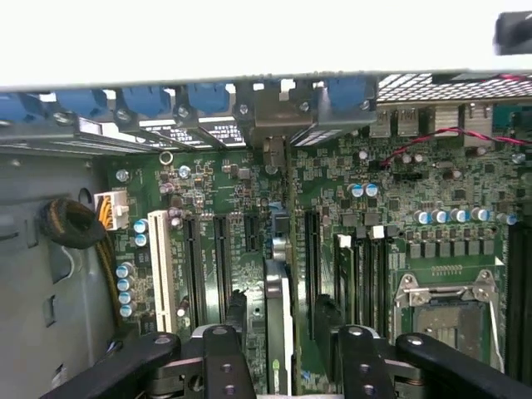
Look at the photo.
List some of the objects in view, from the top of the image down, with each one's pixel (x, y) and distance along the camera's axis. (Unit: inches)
- white power connector: [119, 206], 8.0 in
- green circuit board: [443, 207], 8.9 in
- black cable bundle: [67, 223], 6.5 in

